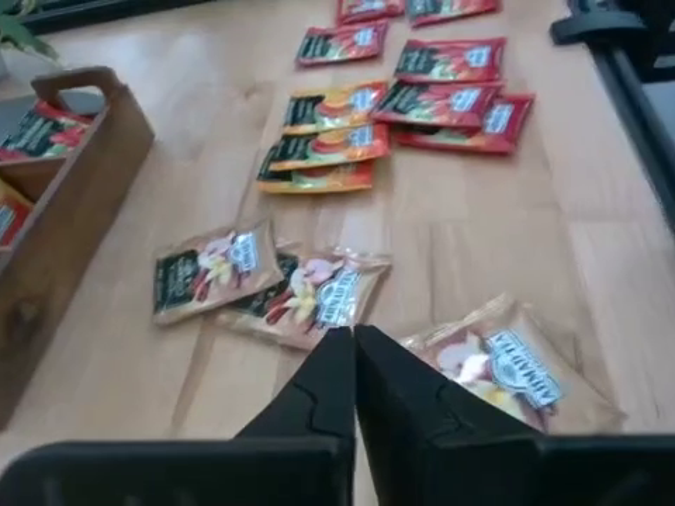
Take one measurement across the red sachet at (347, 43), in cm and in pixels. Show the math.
True span ≈ 7.5 cm
Opposite edges: (301, 47), (384, 40)
Apparent span = √((384 - 301)² + (47 - 40)²) = 83 px
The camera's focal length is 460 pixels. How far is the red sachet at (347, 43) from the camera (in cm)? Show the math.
Depth = focal length · true span / apparent span = 460 · 7.5 / 83 = 41.6 cm
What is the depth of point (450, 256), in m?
0.235
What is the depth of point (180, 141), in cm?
36.5
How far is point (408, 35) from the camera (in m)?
0.387
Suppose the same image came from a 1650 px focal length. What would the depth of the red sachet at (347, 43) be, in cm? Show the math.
Depth = focal length · true span / apparent span = 1650 · 7.5 / 83 = 149.1 cm
